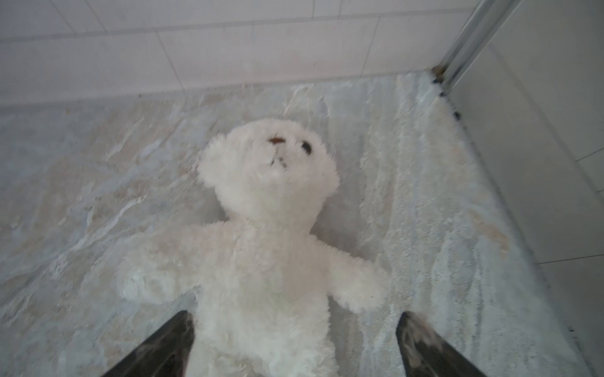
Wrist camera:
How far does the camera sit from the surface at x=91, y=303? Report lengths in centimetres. It's 22.5 cm away.
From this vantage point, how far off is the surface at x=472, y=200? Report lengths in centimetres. 27.6 cm or so.
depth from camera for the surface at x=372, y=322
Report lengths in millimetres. 224 mm.
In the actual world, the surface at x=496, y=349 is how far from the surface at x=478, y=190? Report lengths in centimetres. It comes to 17.2 cm.
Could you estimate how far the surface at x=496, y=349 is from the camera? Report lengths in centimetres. It's about 21.6 cm away.
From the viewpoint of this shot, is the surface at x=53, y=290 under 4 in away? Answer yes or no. no
